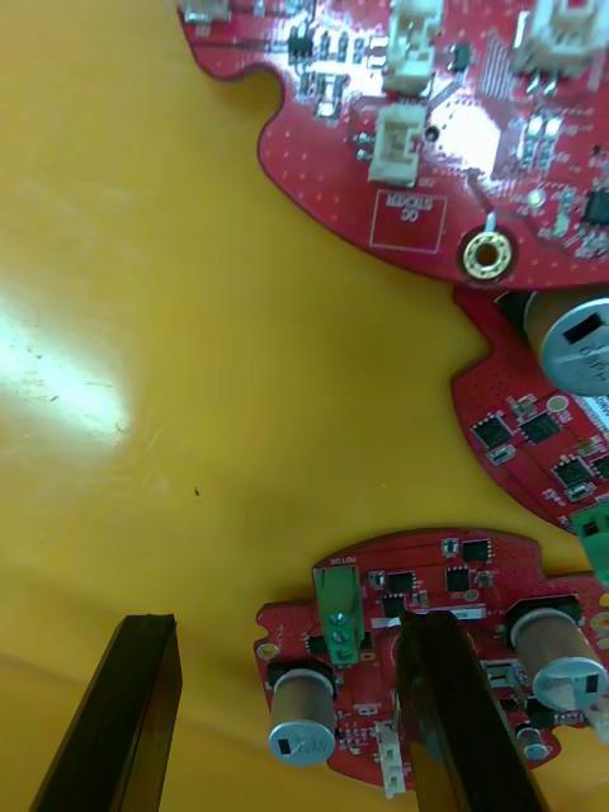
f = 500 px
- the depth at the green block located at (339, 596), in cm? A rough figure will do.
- around 11 centimeters
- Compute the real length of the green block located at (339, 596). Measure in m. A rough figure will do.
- around 0.02 meters
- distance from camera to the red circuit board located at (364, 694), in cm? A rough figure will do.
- around 13 centimeters
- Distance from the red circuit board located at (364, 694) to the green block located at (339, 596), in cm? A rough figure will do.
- around 4 centimeters
